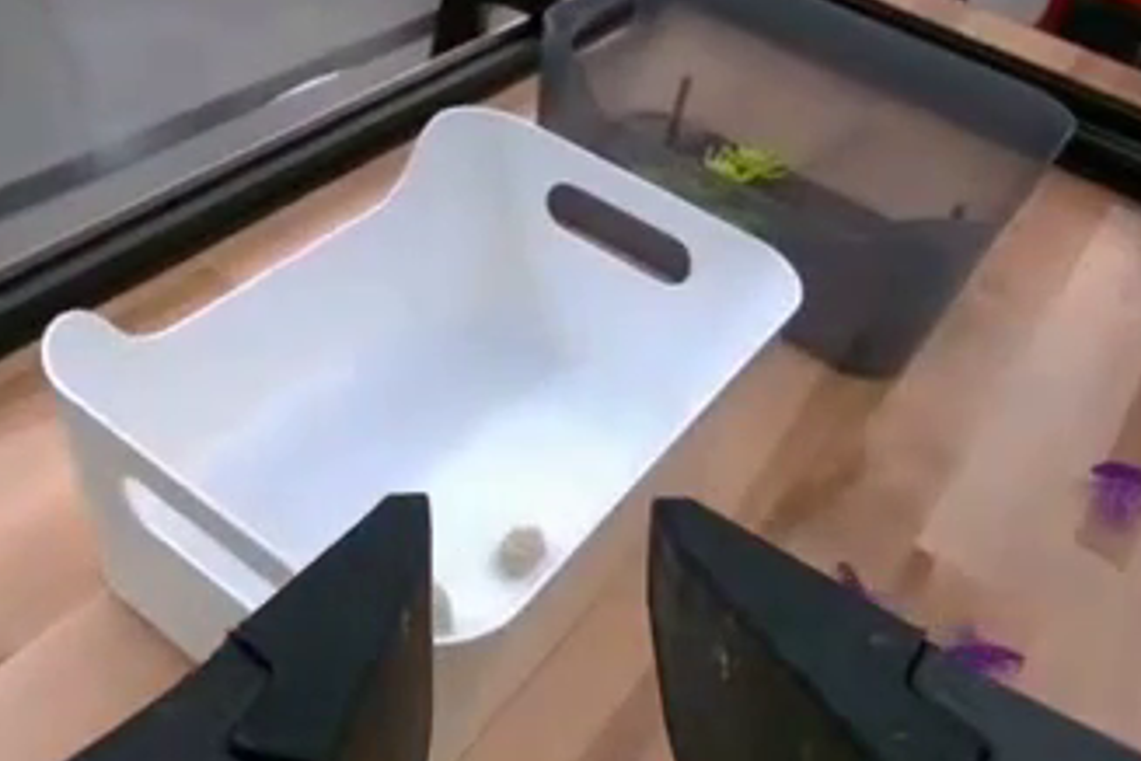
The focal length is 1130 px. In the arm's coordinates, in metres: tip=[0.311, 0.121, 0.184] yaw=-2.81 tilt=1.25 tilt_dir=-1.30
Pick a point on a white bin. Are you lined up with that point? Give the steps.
White bin: pixel (469, 375)
Spot straight below the gripper: below the image
Gap right in the image ≈ 0.027 m
Gap up in the image ≈ 0.236 m
Image right, in the arm's axes = (cos(yaw), sin(yaw)) = (cos(-2.81), sin(-2.81)) = (-0.946, -0.326)
Image up, in the arm's axes = (-sin(yaw), cos(yaw)) = (0.326, -0.946)
Move = gap right · image right + gap up · image up = 0.027 · (-0.946, -0.326) + 0.236 · (0.326, -0.946) = (0.051, -0.232) m
Goal = tip + move = (0.311, 0.121) + (0.051, -0.232) = (0.362, -0.111) m
Distance to move = √(0.051² + (-0.232)²) = 0.238 m
Lined up (within 0.02 m)? 0.238 ≥ 0.02, so no
